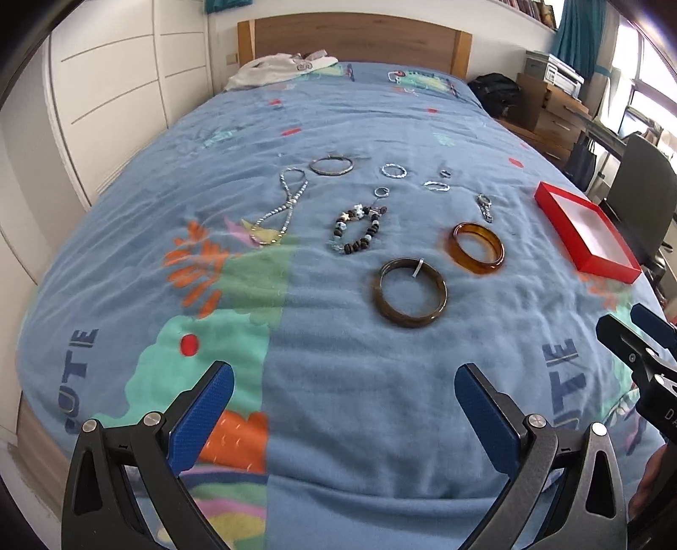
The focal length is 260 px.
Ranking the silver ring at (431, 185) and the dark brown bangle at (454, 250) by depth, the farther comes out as the silver ring.
